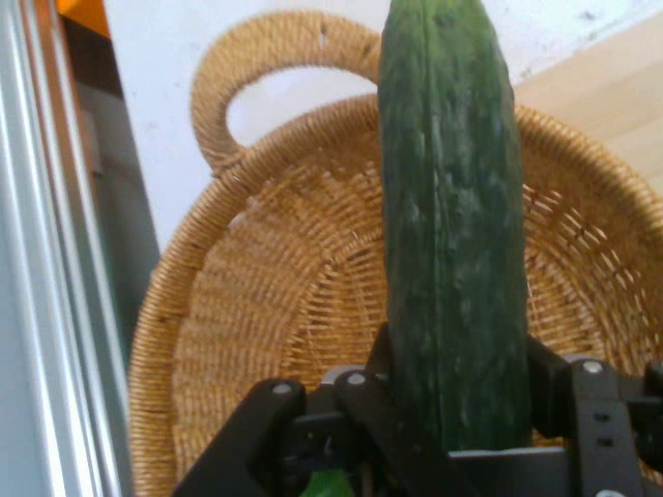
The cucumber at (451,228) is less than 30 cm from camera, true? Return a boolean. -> true
